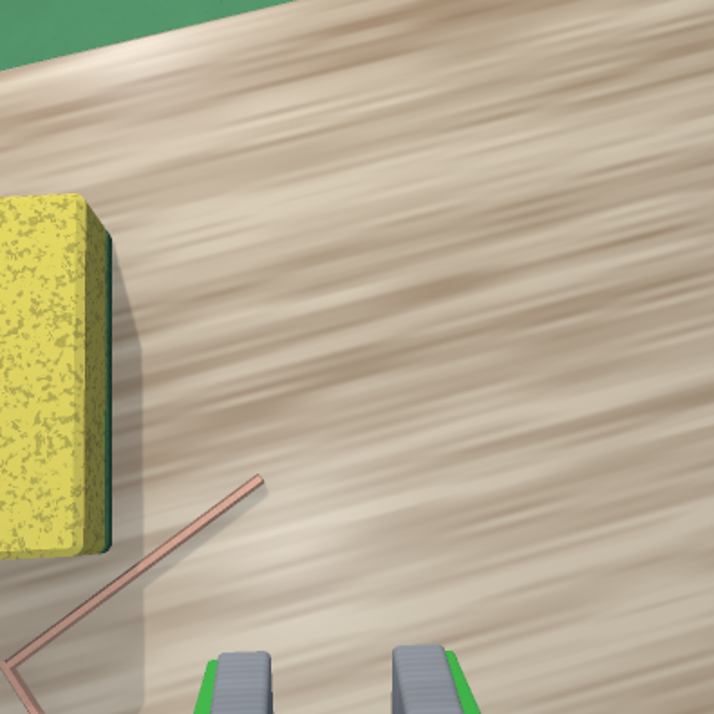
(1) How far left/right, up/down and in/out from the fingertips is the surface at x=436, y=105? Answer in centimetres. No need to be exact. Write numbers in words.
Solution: right: four centimetres / up: nine centimetres / forward: sixteen centimetres
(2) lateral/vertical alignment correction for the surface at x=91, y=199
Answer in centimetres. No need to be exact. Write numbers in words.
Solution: left: seven centimetres / up: six centimetres
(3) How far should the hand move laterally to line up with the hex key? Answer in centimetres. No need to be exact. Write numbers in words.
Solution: left: six centimetres
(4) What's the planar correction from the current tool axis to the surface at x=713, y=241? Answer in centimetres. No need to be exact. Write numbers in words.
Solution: right: twelve centimetres / up: five centimetres
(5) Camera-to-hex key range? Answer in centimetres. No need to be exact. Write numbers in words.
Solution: twenty-one centimetres
